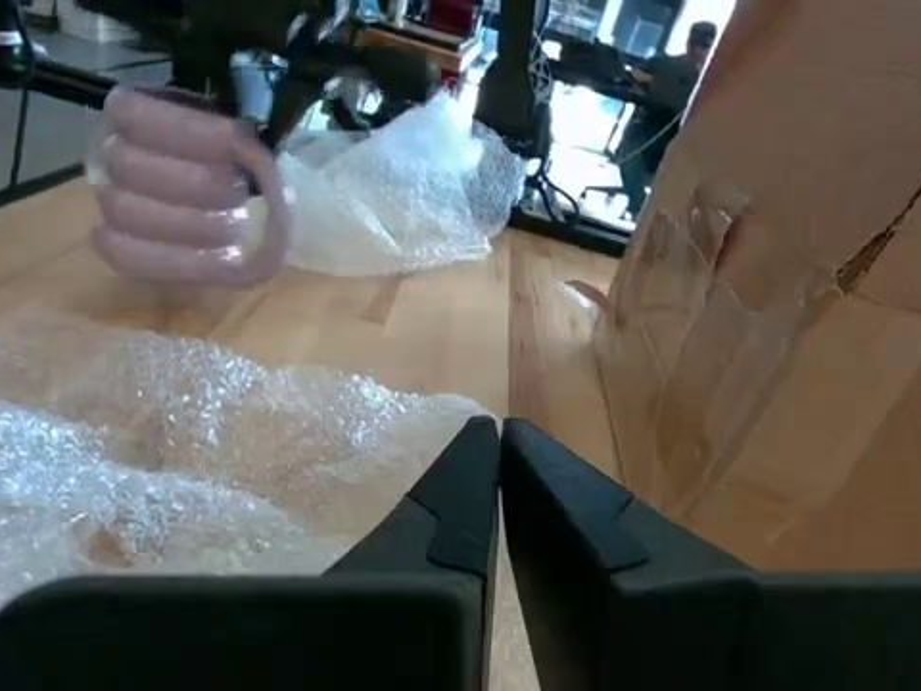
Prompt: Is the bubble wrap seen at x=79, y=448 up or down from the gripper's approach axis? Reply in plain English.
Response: To aim directly at the bubble wrap seen at x=79, y=448, the end effector must shift, in its own frame, down.

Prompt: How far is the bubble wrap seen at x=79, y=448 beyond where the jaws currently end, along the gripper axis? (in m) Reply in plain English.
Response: Moving straight along its axis, the tool tip reaches the level of the bubble wrap seen at x=79, y=448 after 0.141 m.

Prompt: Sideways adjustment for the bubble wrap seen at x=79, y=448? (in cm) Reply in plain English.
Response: The side offset from the fingertips to the bubble wrap seen at x=79, y=448 works out to 17.6 cm left.

